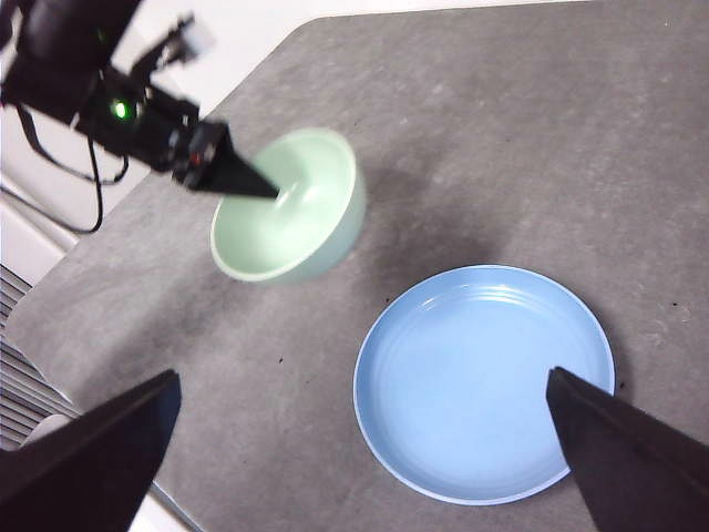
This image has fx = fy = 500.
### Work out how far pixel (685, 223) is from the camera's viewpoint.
42.5cm

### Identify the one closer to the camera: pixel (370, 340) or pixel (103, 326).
pixel (370, 340)

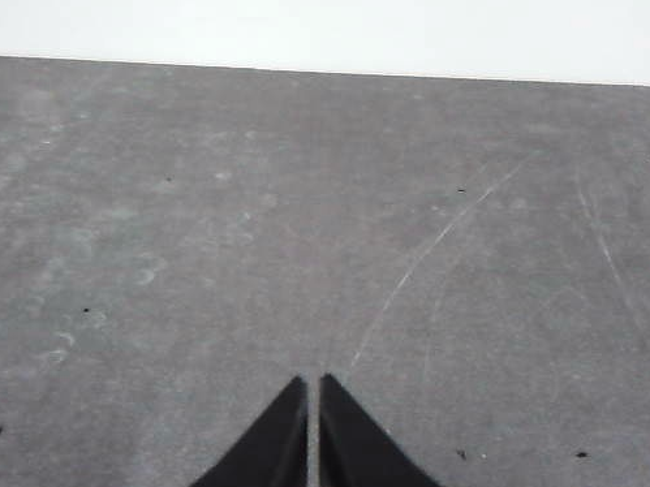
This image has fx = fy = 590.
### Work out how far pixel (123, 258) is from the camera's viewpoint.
35.6cm

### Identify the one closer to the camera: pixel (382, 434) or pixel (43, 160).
pixel (382, 434)

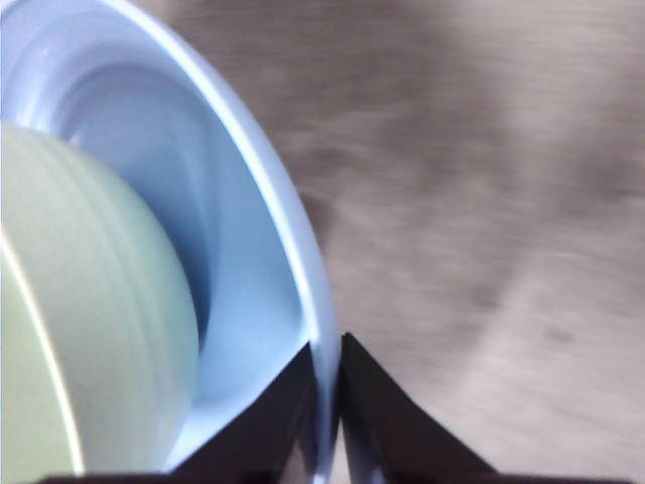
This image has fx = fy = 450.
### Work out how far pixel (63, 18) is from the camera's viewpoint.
13.1cm

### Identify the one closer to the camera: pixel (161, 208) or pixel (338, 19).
pixel (161, 208)

